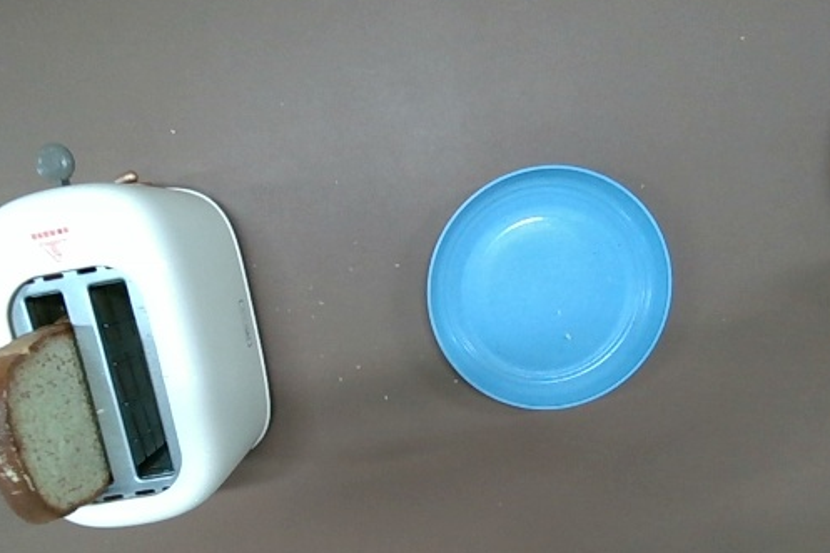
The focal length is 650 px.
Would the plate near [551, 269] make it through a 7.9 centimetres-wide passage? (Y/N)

N

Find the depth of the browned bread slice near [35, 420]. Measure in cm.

36.1 centimetres

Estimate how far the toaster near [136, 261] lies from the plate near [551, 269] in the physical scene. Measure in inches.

12.8 inches

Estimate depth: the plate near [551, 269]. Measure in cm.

54.0 centimetres

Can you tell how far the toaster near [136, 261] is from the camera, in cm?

39.3 centimetres

